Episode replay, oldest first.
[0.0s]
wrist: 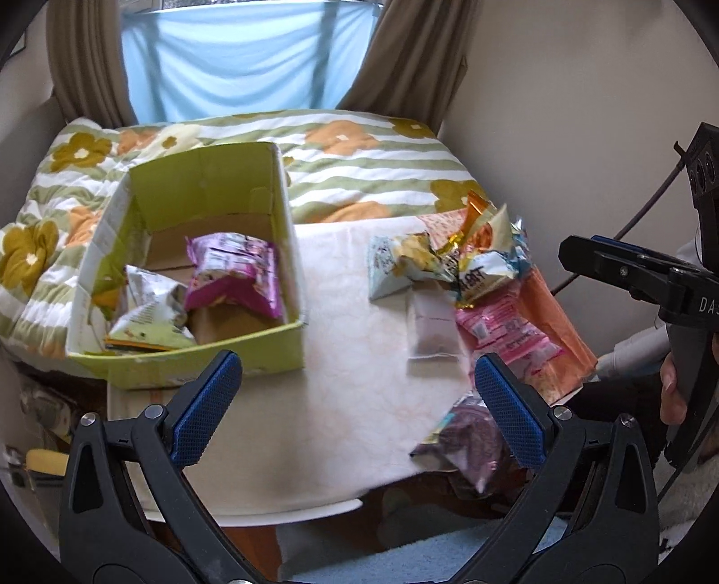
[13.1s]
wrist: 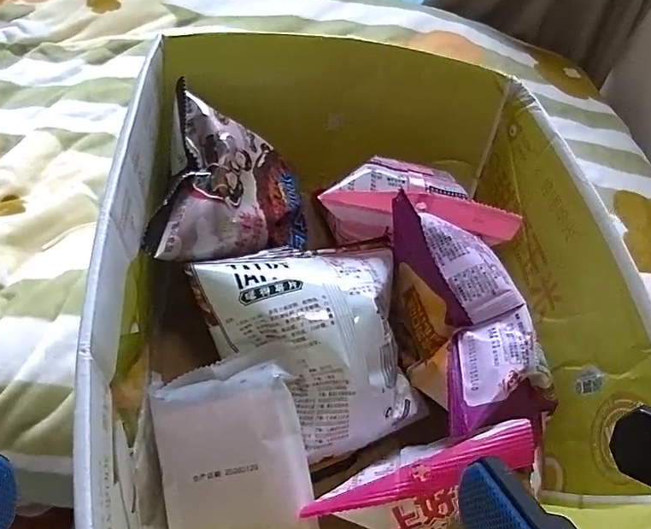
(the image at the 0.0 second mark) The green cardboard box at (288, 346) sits 0.235 m from the camera.
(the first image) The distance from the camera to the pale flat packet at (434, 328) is 0.340 m.
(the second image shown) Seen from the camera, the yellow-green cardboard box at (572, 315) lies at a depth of 0.288 m.
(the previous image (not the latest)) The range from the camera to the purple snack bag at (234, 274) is 0.273 m.
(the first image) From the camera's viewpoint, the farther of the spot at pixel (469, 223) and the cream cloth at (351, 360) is the spot at pixel (469, 223).
